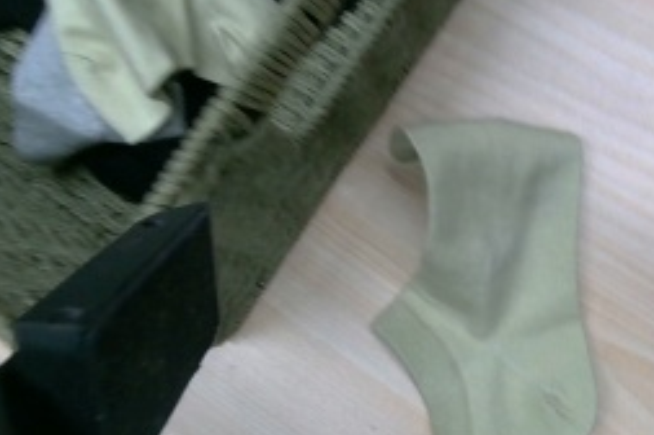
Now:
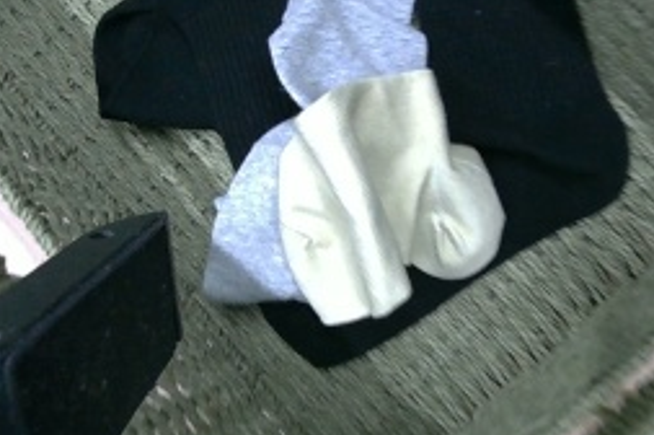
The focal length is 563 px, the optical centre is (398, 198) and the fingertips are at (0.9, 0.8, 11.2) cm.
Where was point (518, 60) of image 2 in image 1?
out of view
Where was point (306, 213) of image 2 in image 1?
[81, 37]
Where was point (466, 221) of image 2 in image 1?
[238, 15]
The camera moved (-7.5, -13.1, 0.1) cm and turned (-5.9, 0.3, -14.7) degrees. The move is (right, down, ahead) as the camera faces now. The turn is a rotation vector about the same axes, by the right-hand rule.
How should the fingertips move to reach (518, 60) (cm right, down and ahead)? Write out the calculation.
Same point in image 1: out of view, so can't triangulate
Depth ≈ 25.5 cm
Right of the camera = (x - centre x) * depth / focal length = (518 - 398) * 25.5 / 563 = 5.4 cm
Down from the camera = (y - centre y) * depth / focal length = (60 - 198) * 25.5 / 563 = -6.3 cm
From the fingertips = (right, down, depth) - fingertips = (5.4, -6.3, 25.5) - (0.9, 0.8, 11.2) = (4.5, -7.1, 14.3) cm
Between the fingers? no
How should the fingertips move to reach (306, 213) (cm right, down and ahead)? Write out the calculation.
Same point in image 1: (81, 37)
Lens distortion: small
With the camera's turn undone = (81, 37) rotated by (5.9, -0.3, 14.7) degrees = (125, -108)
Shift in y = -108 - 213 = -321 px
Pixels from centre = -108 - 198 = -306 px
Depth = (focal length * move down - pixels from centre * move ahead) / shift = (563 * (-13.1) - (-306) * 0.1) / (-321) = (-7375.3 - (-30.6)) / (-321) = -7344.7 / (-321) = 22.9 cm
Right of the camera = (x - centre x) * depth / focal length = (306 - 398) * 22.9 / 563 = -3.7 cm
Down from the camera = (y - centre y) * depth / focal length = (213 - 198) * 22.9 / 563 = 0.6 cm
From the fingertips = (right, down, depth) - fingertips = (-3.7, 0.6, 22.9) - (0.9, 0.8, 11.2) = (-4.6, -0.2, 11.7) cm
Between the fingers? no
